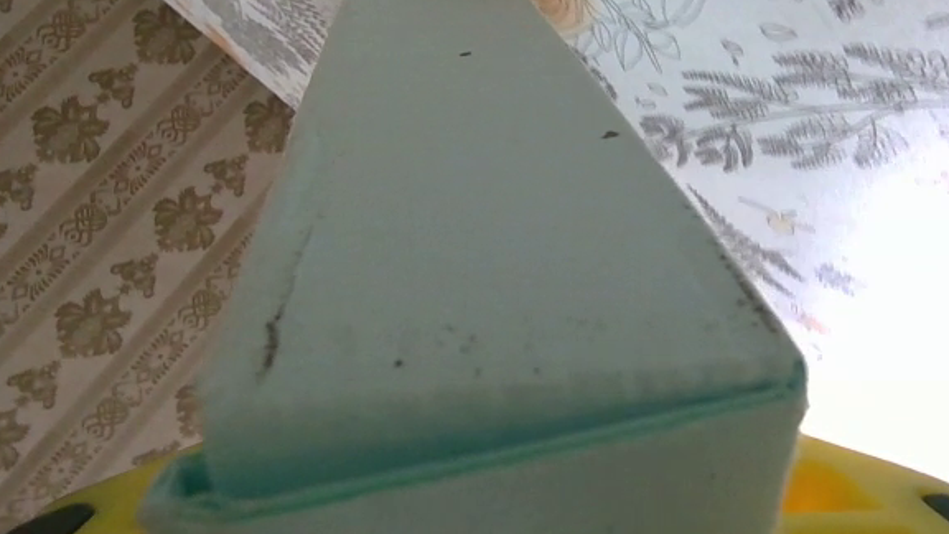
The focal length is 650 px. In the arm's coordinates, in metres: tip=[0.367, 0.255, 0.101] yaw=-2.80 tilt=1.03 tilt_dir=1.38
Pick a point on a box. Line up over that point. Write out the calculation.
Box: at (476, 282)
Where the gripper would land: (820, 9)
Error right in the image ≈ -0.011 m
Error up in the image ≈ 0.044 m (measured in the arm's xy plane; from this camera angle, the point appears below the landing spot)
Image right, in the arm's axes = (cos(yaw), sin(yaw)) = (cos(-2.80), sin(-2.80)) = (-0.942, -0.335)
Image up, in the arm's axes = (-sin(yaw), cos(yaw)) = (0.335, -0.942)
Move = error right × image right + error up × image up = -0.011 × (-0.942, -0.335) + 0.044 × (0.335, -0.942) = (0.025, -0.038) m
Target = tip + move = (0.367, 0.255) + (0.025, -0.038) = (0.392, 0.217) m
Length of the move = √(0.025² + (-0.038)²) = 0.045 m
Already lined up (within 0.02 m)? 0.045 ≥ 0.02, so no
